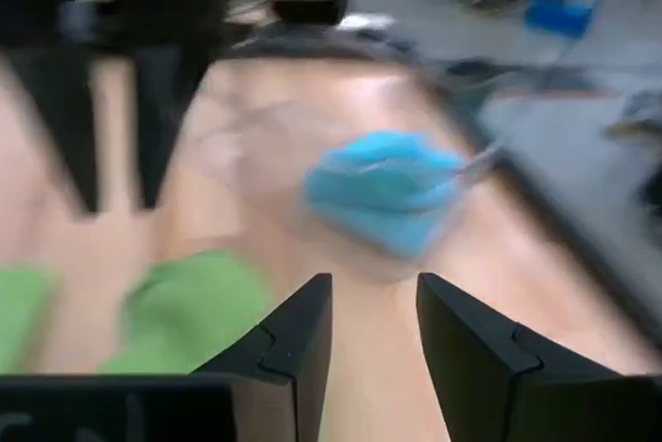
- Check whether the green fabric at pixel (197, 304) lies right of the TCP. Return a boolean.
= false
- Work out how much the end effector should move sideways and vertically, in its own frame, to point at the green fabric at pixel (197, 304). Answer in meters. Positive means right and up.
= [-0.087, -0.062]
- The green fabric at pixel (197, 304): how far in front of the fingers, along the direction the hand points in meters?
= 0.089
